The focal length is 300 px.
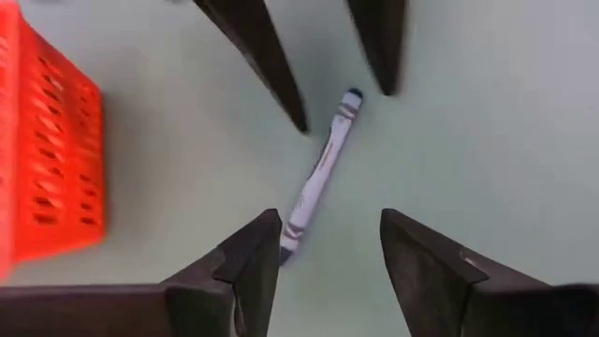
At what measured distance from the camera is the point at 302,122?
0.127 m

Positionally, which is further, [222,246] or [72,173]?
[72,173]

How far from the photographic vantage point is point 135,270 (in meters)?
0.153

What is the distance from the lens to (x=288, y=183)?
0.148 metres

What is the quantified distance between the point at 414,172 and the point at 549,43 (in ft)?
0.285

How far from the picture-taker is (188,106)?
0.165 m

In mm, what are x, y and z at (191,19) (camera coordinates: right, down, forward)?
(-65, -88, 175)

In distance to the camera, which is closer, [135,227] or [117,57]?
[135,227]

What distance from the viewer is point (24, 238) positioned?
4.22 inches

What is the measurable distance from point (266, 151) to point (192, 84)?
59mm

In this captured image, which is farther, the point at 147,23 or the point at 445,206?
the point at 147,23

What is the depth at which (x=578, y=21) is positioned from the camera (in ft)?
0.452

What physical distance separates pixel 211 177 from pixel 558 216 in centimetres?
15.8

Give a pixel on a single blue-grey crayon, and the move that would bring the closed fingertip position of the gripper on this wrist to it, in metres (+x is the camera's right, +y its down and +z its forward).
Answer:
[319,177], offset (-0.002, -0.016, 0.036)

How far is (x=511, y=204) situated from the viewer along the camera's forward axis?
0.129 metres

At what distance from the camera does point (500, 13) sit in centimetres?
14.5

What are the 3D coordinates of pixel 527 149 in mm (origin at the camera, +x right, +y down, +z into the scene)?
(99, -10, 132)

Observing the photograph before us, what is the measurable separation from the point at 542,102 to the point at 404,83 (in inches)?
2.38
